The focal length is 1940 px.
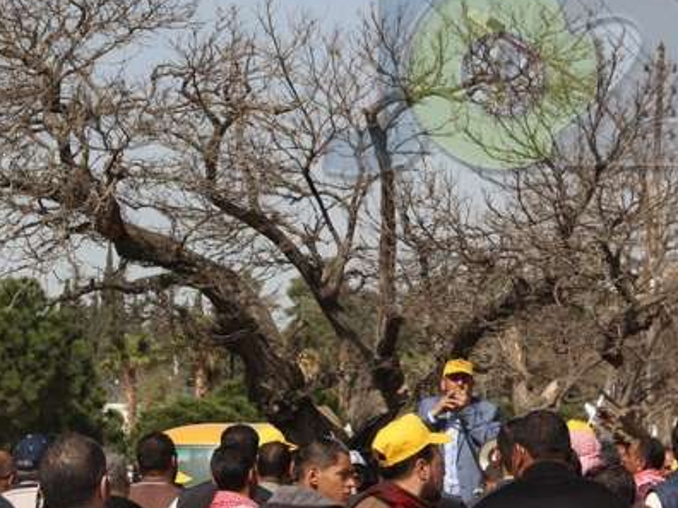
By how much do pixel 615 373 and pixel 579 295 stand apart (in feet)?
21.6

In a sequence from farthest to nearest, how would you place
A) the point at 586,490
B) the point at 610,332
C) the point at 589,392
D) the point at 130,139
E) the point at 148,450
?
1. the point at 589,392
2. the point at 610,332
3. the point at 130,139
4. the point at 148,450
5. the point at 586,490

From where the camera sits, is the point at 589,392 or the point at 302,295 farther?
the point at 302,295

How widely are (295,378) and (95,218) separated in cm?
314

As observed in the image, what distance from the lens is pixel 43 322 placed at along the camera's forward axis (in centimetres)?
5433

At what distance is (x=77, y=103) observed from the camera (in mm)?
17653

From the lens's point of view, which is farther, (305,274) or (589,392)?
(589,392)

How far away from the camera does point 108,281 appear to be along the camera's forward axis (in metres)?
19.2

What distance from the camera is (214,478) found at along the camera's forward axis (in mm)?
8893

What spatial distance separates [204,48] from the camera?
18700 mm

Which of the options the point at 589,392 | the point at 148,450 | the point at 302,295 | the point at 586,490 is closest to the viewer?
the point at 586,490

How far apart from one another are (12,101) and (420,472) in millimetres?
11804

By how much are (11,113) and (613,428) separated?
6.14 meters

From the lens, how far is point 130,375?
222ft

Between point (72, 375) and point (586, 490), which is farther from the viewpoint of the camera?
point (72, 375)

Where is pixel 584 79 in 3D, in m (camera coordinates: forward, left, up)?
(20.81, -2.65, 1.89)

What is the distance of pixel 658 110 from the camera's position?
859 inches

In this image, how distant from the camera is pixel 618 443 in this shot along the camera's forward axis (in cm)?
1214

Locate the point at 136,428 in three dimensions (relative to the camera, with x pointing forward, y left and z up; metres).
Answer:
(57.48, 5.96, -5.13)

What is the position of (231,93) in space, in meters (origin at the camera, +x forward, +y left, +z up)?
(18.92, 1.04, 1.57)

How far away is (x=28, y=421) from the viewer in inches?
2220

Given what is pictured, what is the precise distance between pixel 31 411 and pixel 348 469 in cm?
4924

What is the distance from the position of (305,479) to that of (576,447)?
7.35ft
